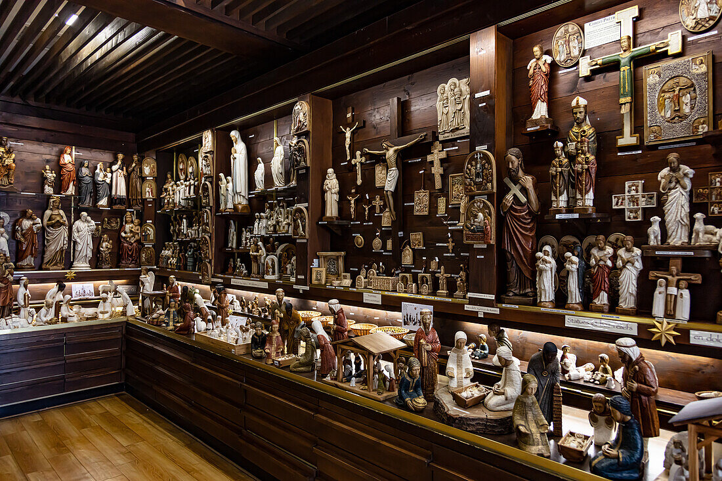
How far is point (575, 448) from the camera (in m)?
2.07
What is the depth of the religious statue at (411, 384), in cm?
275.0
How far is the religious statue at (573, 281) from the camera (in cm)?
299.0
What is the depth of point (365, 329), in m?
3.93
